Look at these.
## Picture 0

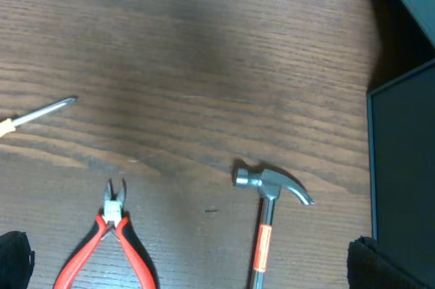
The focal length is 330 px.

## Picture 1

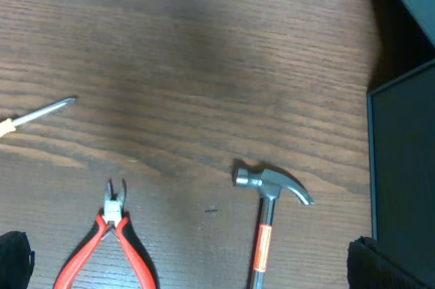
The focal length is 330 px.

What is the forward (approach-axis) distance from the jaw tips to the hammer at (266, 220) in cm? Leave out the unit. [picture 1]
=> 13.4
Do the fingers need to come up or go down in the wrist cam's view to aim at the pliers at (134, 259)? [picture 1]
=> down
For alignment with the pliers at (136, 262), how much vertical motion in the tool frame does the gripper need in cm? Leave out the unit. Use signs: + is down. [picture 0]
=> 11.7
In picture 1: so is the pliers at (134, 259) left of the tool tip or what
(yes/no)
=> yes
